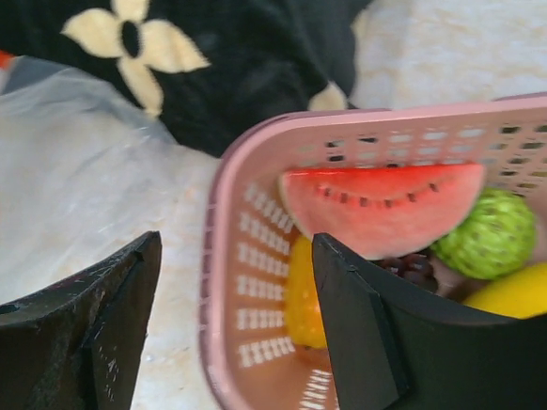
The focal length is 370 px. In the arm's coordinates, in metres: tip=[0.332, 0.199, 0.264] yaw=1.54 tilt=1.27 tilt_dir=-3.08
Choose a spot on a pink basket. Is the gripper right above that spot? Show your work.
Pink basket: pixel (256, 370)
Going straight down, the gripper lands at: (296, 290)
Error right in the image ≈ -0.020 m
Error up in the image ≈ -0.058 m
Image right, in the arm's axes = (cos(yaw), sin(yaw)) = (cos(1.54), sin(1.54)) = (0.031, 1.000)
Image up, in the arm's axes = (-sin(yaw), cos(yaw)) = (-1.000, 0.031)
Move = error right · image right + error up · image up = -0.020 · (0.031, 1.000) + (-0.058) · (-1.000, 0.031) = (0.057, -0.022) m
Goal = tip + move = (0.332, 0.199) + (0.057, -0.022) = (0.389, 0.177) m
Distance to move = √(0.057² + (-0.022)²) = 0.061 m
Lined up (within 0.02 m)? 0.061 ≥ 0.02, so no
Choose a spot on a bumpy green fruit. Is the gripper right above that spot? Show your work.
Bumpy green fruit: pixel (492, 244)
Going straight down, the gripper lands at: (296, 290)
Error right in the image ≈ 0.152 m
Error up in the image ≈ 0.028 m
Image right, in the arm's axes = (cos(yaw), sin(yaw)) = (cos(1.54), sin(1.54)) = (0.031, 1.000)
Image up, in the arm's axes = (-sin(yaw), cos(yaw)) = (-1.000, 0.031)
Move = error right · image right + error up · image up = 0.152 · (0.031, 1.000) + 0.028 · (-1.000, 0.031) = (-0.023, 0.153) m
Goal = tip + move = (0.332, 0.199) + (-0.023, 0.153) = (0.309, 0.352) m
Distance to move = √((-0.023)² + 0.153²) = 0.155 m
Lined up (within 0.02 m)? 0.155 ≥ 0.02, so no
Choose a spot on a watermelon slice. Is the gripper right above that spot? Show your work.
Watermelon slice: pixel (384, 212)
Going straight down, the gripper lands at: (296, 290)
Error right in the image ≈ 0.076 m
Error up in the image ≈ 0.052 m
Image right, in the arm's axes = (cos(yaw), sin(yaw)) = (cos(1.54), sin(1.54)) = (0.031, 1.000)
Image up, in the arm's axes = (-sin(yaw), cos(yaw)) = (-1.000, 0.031)
Move = error right · image right + error up · image up = 0.076 · (0.031, 1.000) + 0.052 · (-1.000, 0.031) = (-0.050, 0.078) m
Goal = tip + move = (0.332, 0.199) + (-0.050, 0.078) = (0.282, 0.277) m
Distance to move = √((-0.050)² + 0.078²) = 0.093 m
Lined up (within 0.02 m)? 0.093 ≥ 0.02, so no
